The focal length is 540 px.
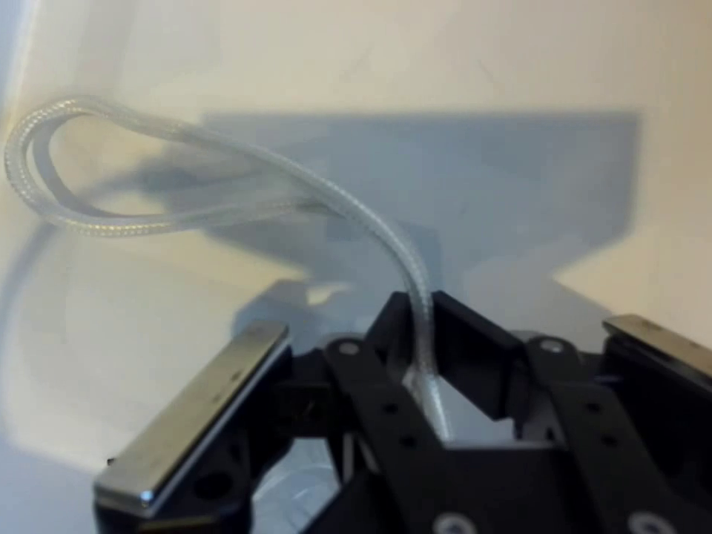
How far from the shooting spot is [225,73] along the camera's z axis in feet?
0.612

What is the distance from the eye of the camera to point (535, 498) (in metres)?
0.083

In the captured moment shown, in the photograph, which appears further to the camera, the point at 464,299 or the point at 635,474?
the point at 464,299

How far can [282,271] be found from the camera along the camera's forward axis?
0.199 meters

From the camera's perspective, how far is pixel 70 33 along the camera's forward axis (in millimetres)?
183

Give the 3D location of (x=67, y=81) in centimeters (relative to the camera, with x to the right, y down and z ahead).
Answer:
(-10.1, -6.5, 18.6)

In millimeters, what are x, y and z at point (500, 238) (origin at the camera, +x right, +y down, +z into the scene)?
(52, -10, 198)

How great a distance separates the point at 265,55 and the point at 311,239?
65mm

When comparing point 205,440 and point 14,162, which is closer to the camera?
point 205,440

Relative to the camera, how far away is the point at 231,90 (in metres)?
0.187

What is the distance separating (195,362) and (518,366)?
0.418 ft

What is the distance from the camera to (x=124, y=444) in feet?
0.688

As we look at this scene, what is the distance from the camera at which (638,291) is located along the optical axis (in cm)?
20.2

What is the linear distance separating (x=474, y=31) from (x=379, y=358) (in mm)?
122

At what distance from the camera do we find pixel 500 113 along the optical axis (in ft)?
0.625

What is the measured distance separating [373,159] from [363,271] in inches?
1.57

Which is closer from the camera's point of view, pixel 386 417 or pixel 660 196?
pixel 386 417

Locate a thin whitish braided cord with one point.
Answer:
[364,211]
